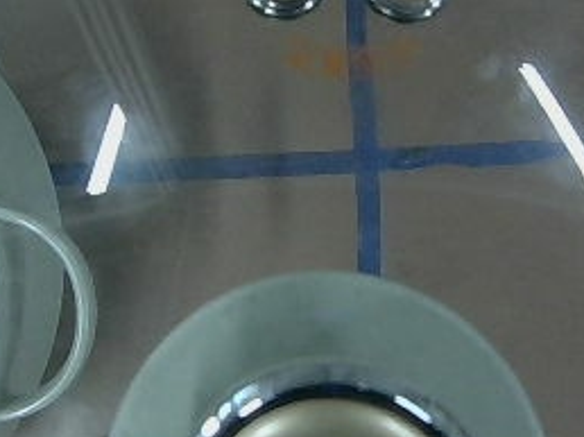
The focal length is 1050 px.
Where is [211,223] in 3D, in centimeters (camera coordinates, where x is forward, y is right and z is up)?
(44.9, -3.4, -0.2)

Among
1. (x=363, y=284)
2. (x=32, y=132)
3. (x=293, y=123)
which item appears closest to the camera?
(x=363, y=284)

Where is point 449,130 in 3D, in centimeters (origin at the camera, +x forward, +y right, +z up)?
(44.1, 6.5, 3.7)

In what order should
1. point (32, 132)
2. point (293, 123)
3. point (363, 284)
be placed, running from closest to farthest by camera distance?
point (363, 284)
point (32, 132)
point (293, 123)

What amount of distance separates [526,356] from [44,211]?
0.684ft

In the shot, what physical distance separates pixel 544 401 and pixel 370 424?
0.323 meters

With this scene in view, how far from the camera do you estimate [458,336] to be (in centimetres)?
17.1

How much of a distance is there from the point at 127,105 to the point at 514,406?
0.959ft

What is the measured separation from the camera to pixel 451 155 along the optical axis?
44.3cm

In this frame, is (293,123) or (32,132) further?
(293,123)

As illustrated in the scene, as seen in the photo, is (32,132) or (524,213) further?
(524,213)

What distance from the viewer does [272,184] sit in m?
0.449

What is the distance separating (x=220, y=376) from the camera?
0.551 ft

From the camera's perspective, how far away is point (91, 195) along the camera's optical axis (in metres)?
0.442

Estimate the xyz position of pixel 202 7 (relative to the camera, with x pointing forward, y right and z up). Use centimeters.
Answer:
(41.8, -3.6, 8.5)

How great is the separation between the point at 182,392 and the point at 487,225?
0.298 metres

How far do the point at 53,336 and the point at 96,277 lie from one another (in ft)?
0.159

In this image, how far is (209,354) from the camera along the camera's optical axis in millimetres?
170

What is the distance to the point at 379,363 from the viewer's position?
0.552 feet

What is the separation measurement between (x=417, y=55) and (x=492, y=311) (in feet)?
0.370

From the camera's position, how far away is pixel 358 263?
45.2 cm

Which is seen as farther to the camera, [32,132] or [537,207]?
[537,207]

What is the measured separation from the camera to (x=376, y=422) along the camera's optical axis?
0.483 feet
